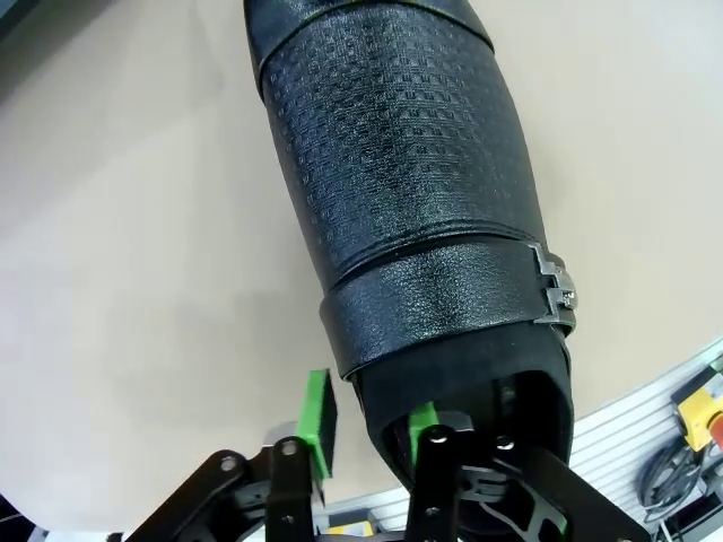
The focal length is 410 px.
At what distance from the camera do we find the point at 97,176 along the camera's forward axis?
16.4 cm

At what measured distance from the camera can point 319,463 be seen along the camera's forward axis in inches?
4.29

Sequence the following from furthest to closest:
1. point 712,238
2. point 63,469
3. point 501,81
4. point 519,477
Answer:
point 63,469
point 712,238
point 501,81
point 519,477

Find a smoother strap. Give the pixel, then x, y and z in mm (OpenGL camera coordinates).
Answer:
(441, 299), at (18, -5, -98)

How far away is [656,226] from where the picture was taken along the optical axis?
177 millimetres

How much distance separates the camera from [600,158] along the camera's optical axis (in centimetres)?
16.3

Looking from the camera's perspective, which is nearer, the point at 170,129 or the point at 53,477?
the point at 170,129

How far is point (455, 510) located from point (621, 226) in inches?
6.54

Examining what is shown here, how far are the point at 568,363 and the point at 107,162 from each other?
204mm

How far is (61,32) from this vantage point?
13.2 centimetres

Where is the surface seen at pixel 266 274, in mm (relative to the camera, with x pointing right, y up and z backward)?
(-46, 1, -186)

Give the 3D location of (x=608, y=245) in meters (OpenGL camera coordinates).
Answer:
(0.122, 0.016, -0.181)

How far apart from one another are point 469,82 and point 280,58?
0.058 m

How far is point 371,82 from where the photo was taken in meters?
0.105

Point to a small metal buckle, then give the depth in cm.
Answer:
(551, 282), 10.8 cm

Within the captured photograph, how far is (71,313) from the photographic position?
19.5 centimetres

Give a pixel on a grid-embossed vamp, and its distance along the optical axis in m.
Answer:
(394,169), 0.104 m

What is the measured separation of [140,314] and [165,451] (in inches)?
4.27

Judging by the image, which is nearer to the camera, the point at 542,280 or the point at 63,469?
the point at 542,280

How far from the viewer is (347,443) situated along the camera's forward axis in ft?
0.757
